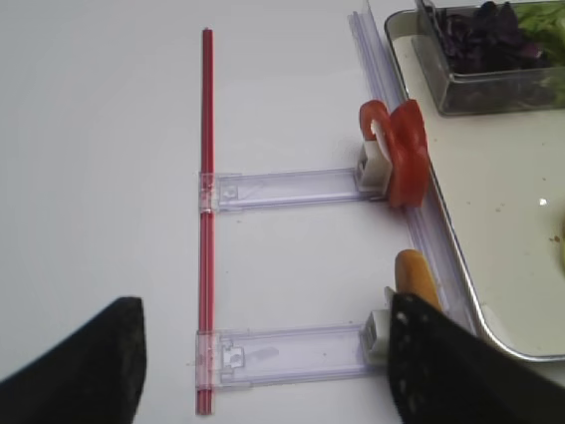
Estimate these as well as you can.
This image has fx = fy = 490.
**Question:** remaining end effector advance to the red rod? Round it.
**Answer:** 23 centimetres from the fingertips.

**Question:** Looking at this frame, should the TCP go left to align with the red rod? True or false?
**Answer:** True

